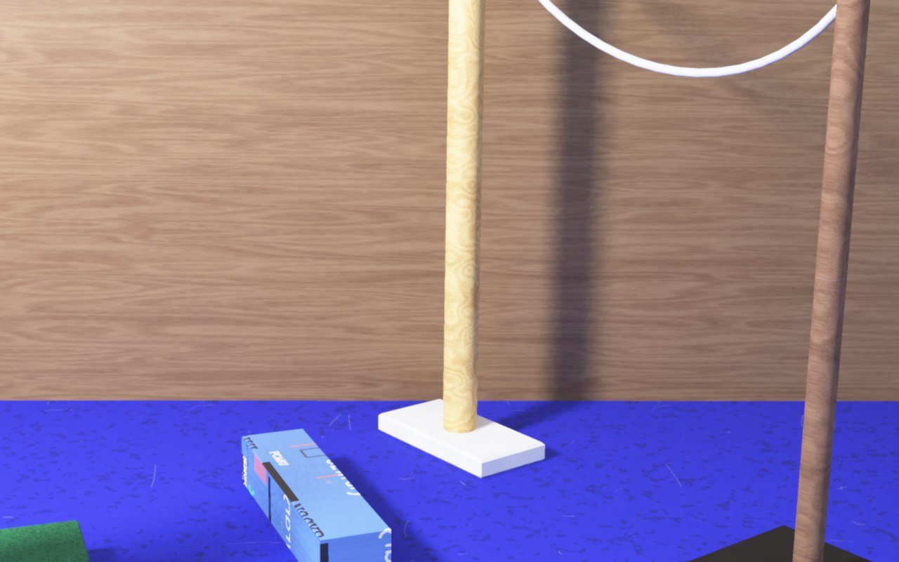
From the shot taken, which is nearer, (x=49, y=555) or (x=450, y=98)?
(x=49, y=555)

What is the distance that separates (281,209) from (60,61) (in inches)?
8.15

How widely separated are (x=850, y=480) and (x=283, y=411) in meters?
0.449

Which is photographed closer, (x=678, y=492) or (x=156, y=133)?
(x=678, y=492)

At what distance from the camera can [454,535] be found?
1.005 metres

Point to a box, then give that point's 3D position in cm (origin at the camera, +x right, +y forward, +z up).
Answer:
(311, 500), at (-8.8, 96.7, -14.0)

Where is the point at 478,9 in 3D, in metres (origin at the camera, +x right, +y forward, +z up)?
(0.021, 1.071, 0.192)

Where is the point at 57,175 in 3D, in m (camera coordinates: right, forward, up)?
(-0.312, 1.206, 0.084)

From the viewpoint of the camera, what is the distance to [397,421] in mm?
1174

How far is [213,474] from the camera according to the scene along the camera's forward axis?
1102 millimetres

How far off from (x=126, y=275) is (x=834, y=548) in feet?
1.963

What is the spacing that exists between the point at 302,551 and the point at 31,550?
0.539 ft

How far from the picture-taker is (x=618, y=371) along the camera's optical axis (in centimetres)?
126.6

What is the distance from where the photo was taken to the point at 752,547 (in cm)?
95.8

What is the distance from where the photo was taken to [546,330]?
1.255 meters

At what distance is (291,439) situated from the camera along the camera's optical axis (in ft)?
3.519

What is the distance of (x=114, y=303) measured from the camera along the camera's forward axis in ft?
4.049

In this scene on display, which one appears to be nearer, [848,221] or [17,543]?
[848,221]
